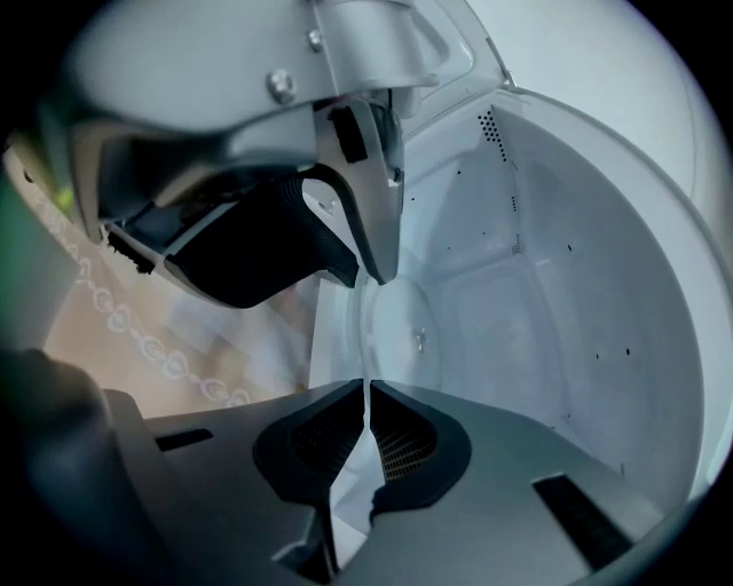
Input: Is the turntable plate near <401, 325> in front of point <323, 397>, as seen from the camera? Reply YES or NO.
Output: NO
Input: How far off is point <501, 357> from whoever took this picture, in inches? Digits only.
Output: 9.1
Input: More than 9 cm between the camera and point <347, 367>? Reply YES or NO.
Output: YES
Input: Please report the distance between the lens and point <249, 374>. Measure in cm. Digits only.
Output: 10.7
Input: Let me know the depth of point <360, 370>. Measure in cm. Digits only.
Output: 13.7
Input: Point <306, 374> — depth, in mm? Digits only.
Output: 137
